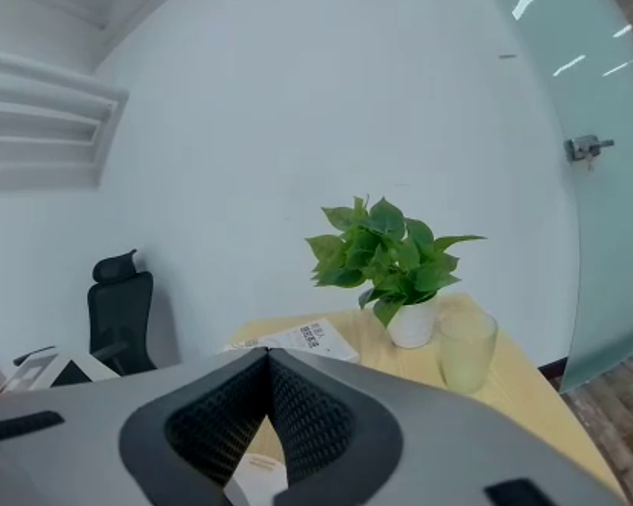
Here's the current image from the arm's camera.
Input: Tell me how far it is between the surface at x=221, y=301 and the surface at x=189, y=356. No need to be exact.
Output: 21 inches.
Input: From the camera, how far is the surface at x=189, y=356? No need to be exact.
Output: 48 inches.
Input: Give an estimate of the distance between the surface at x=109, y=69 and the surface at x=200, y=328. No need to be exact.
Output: 74 inches.
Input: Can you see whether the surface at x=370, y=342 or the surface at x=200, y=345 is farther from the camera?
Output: The surface at x=200, y=345.
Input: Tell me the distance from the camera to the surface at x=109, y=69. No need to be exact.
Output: 36 inches.
